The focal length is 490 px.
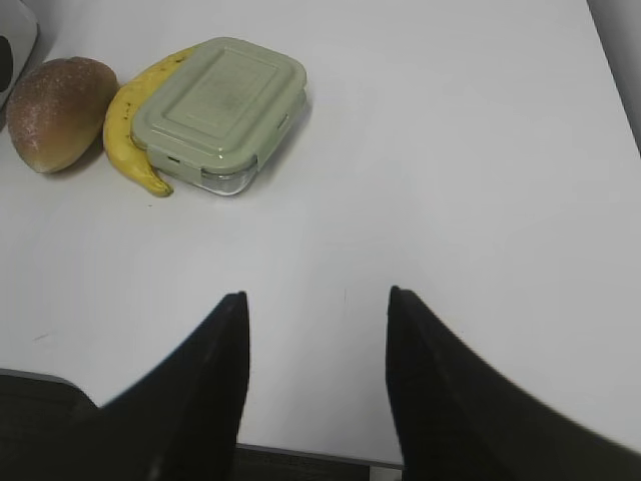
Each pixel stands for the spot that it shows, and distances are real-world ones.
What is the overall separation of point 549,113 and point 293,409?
379 millimetres

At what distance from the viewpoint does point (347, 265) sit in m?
0.385

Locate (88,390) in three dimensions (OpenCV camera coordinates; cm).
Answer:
(-15.2, 10.9, 32.1)

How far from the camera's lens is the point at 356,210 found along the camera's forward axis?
41.5 centimetres

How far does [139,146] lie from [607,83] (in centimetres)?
47.7

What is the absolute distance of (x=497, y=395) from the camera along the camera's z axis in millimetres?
76

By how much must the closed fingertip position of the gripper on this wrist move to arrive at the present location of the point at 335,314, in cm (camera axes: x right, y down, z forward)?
(1.0, 4.2, 24.1)

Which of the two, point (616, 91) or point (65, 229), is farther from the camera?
point (616, 91)

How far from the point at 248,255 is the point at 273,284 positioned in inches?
1.27

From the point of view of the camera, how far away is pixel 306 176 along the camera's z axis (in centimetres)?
43.1

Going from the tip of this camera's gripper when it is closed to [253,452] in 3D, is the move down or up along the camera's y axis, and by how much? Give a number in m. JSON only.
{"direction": "down", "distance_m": 0.118}

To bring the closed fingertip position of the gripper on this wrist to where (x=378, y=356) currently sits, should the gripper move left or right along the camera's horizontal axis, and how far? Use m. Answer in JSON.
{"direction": "right", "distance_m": 0.040}

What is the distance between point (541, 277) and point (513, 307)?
0.039 metres

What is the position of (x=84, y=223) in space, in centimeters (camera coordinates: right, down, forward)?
(-18.7, 0.1, 38.9)

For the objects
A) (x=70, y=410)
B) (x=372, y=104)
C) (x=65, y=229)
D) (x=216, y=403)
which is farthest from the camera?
(x=372, y=104)

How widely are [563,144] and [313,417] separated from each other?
1.133 feet

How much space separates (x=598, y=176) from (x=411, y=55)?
224mm

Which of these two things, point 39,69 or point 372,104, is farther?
point 372,104

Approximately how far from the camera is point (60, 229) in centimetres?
38.4

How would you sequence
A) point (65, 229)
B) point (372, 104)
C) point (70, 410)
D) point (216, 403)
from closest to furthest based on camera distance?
1. point (216, 403)
2. point (70, 410)
3. point (65, 229)
4. point (372, 104)

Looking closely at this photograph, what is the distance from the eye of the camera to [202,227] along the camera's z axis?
39.5cm

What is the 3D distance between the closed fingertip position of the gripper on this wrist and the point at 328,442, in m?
0.224

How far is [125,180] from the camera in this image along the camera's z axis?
1.360 feet

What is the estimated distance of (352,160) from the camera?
1.460ft

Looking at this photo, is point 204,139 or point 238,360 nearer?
point 238,360

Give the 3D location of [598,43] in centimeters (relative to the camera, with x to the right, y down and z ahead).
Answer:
(31.6, -20.5, 56.8)

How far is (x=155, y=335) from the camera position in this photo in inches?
13.54
